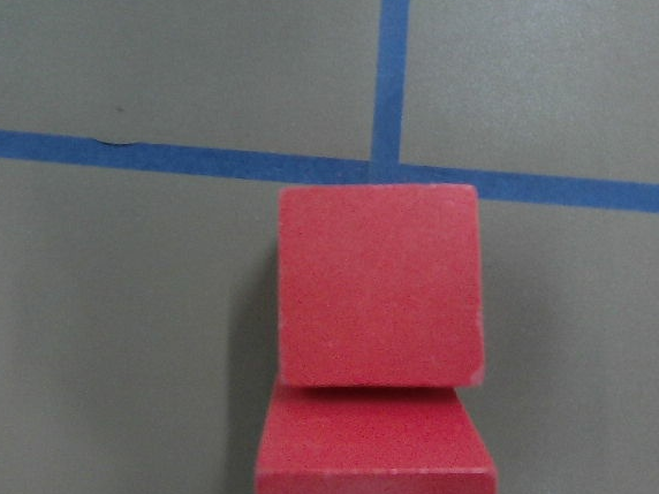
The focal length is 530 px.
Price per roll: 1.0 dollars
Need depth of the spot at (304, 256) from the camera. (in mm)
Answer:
134
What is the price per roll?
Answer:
The price per roll is 1.0 dollars.
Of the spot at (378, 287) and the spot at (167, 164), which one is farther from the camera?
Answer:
spot at (167, 164)
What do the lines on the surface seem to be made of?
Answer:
Adhesive tape
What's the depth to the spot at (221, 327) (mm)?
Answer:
182
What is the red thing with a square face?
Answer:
It is a red block.
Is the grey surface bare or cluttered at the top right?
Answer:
Bare, apart from tape
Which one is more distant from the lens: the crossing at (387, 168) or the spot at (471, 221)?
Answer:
crossing at (387, 168)
